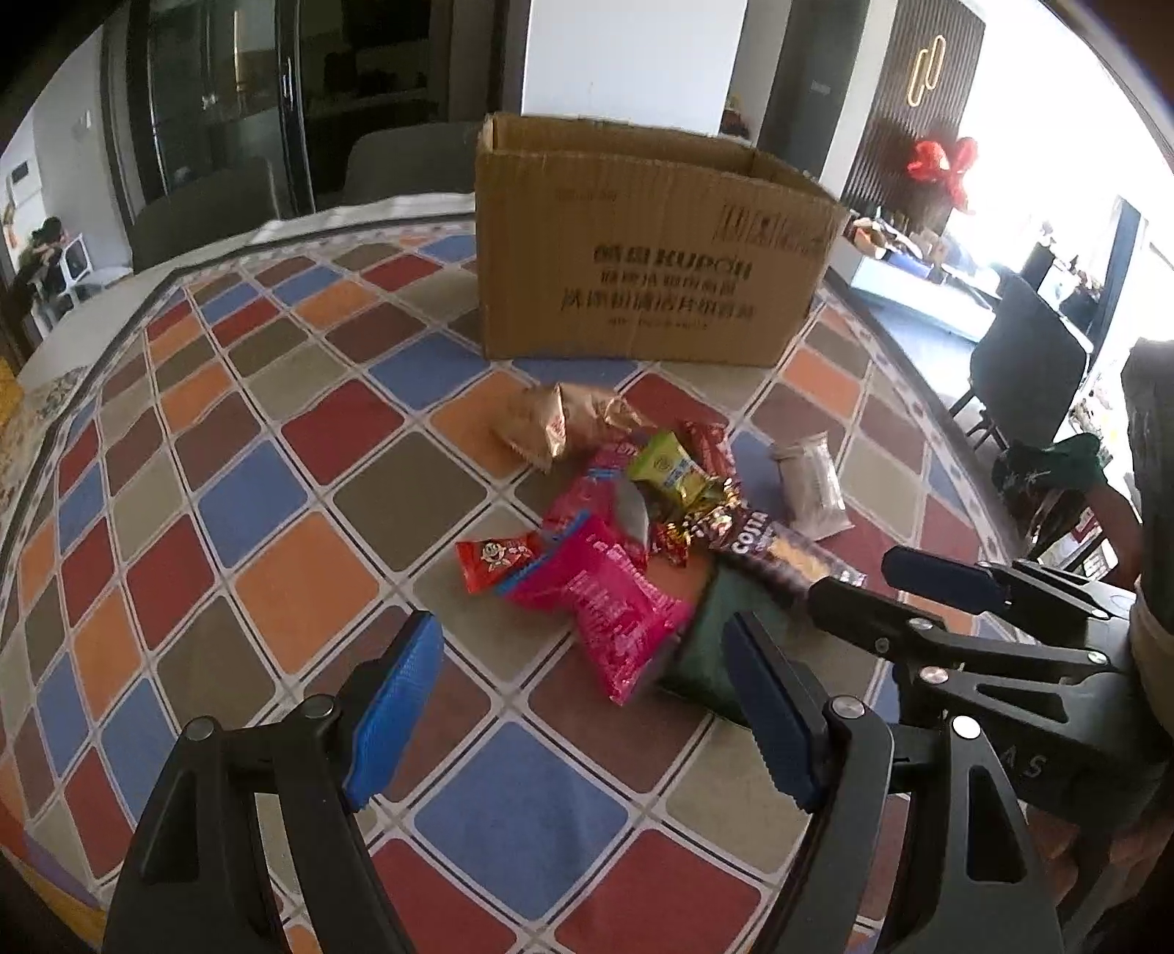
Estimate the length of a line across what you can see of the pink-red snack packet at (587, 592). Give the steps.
Physical span ≈ 6.4 cm
Endpoints: (548, 554), (653, 655)
Span in pixels = √((653 − 548)² + (655 − 554)²) = 146 px
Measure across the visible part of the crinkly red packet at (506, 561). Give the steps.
Physical span ≈ 3.4 cm
Endpoints: (461, 568), (536, 557)
Span in pixels = √((536 − 461)² + (568 − 557)²) = 76 px
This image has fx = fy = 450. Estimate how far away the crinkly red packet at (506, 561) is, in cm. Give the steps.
Distance = focal length × physical span ÷ span in pixels = 450 × 3.4 ÷ 76 = 20.1 cm
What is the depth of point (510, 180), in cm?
18.9
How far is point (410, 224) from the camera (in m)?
0.45
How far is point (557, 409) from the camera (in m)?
0.23
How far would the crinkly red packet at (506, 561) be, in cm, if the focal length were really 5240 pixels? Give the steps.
Distance = focal length × physical span ÷ span in pixels = 5240 × 3.4 ÷ 76 = 234.4 cm
